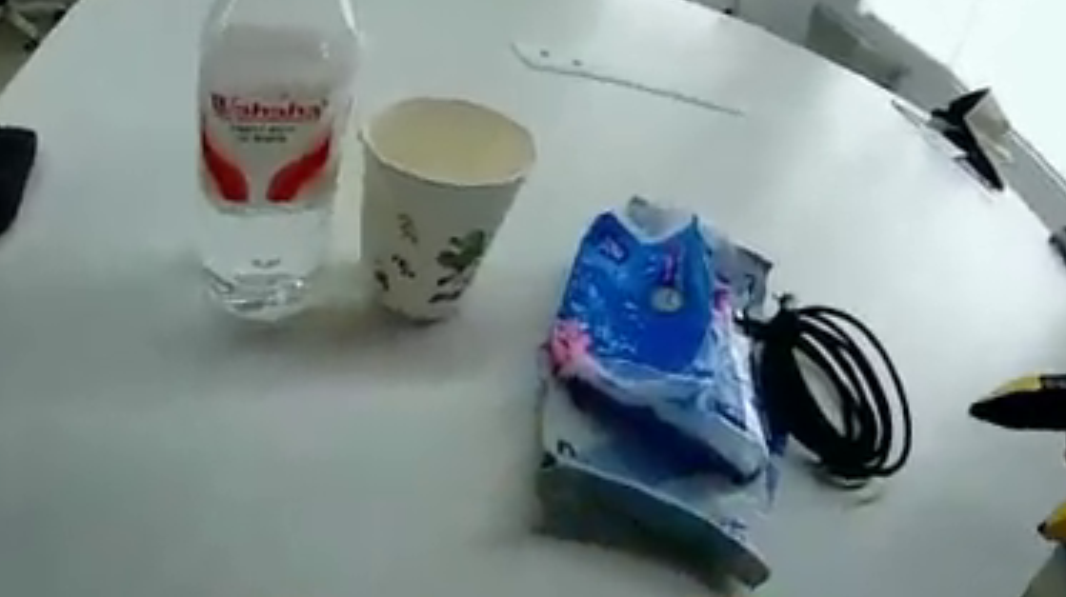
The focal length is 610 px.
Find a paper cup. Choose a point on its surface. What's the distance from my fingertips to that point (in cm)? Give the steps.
Where the fingertips would meet: at (486, 579), depth: about 12.4 cm
Paper cup: at (438, 209), depth: about 21.5 cm
Ahead = object depth - fingertip depth = 21.5 - 12.4 = 9.1 cm
Right of the fingertips: about -1.9 cm
Down from the fingertips: about -10.0 cm
Straight-line distance = sqrt(ahead^2 + right^2 + down^2) = sqrt(9.1^2 + (-1.9)^2 + (-10.0)^2) = 13.7 cm
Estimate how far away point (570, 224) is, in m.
0.358
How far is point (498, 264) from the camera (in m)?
0.315
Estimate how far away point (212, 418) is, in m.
0.211
